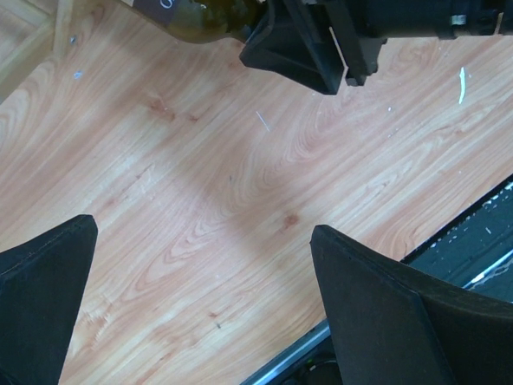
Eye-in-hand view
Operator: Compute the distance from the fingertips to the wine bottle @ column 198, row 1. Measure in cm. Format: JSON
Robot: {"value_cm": 15.0}
